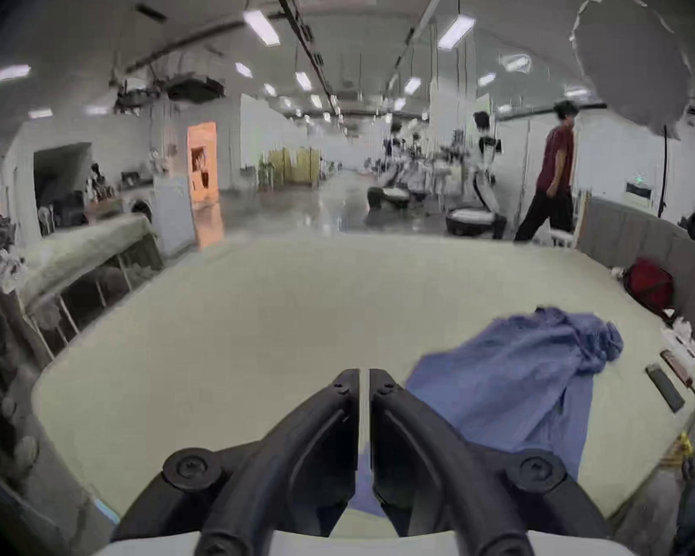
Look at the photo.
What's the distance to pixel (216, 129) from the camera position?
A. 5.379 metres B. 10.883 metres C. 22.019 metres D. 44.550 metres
A
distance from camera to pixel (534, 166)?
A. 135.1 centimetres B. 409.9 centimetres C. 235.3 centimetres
C
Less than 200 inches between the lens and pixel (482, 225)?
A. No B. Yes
B
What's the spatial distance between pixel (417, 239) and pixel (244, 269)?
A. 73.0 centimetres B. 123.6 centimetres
A
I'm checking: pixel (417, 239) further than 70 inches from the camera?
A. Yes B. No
B
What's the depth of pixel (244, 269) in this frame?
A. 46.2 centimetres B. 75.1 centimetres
B
